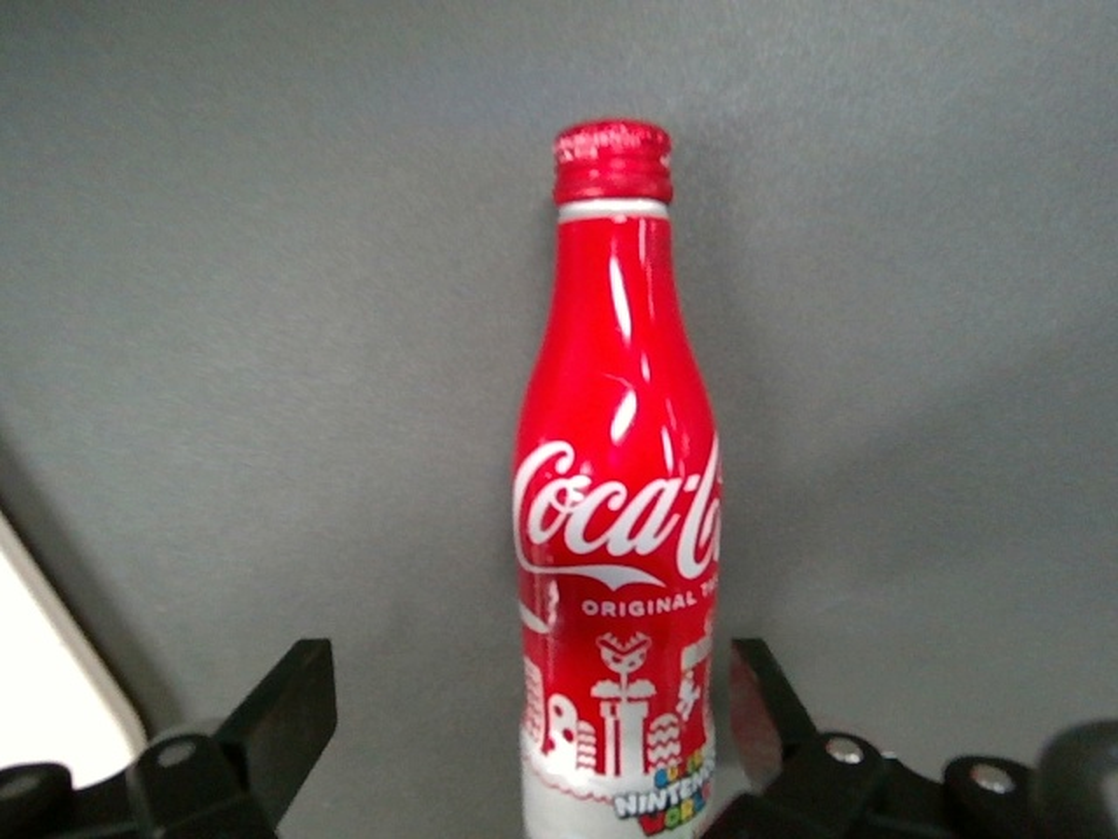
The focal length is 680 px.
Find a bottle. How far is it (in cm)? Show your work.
Location: (615, 462)
Edge pixels: (512, 479), (720, 479)
Span in pixels = 720 - 512 = 208 px
Actual span ~ 4.6 cm
Depth = focal length * actual span / span in pixels = 680 * 4.6 / 208 = 15.0 cm
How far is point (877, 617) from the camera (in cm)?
19.2
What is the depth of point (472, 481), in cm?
19.8
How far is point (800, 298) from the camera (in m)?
0.182
